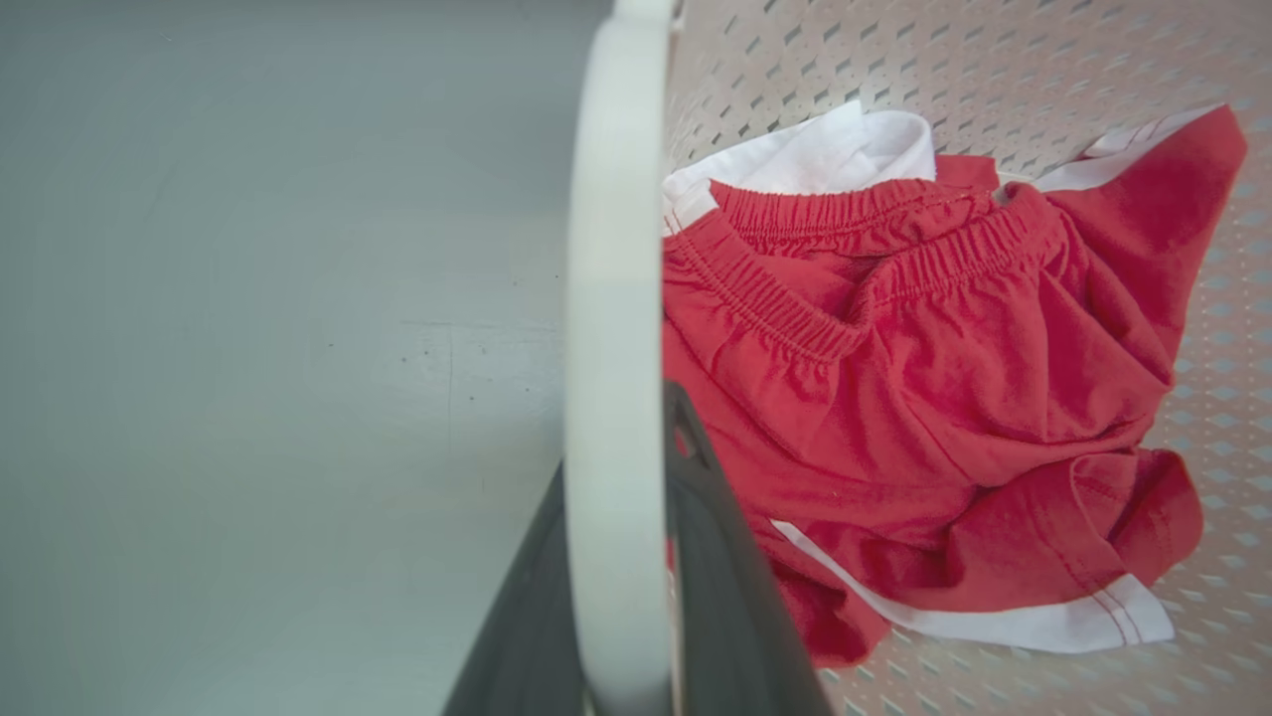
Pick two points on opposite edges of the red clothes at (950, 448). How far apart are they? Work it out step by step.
Actual size ≈ 18.8 cm
Edge pixels: (948, 637), (954, 155)
Apparent size = sqrt((954 - 948)^2 + (637 - 155)^2) = 482 px
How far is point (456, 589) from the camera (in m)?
0.208
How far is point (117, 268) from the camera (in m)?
0.190
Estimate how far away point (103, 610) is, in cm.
18.6
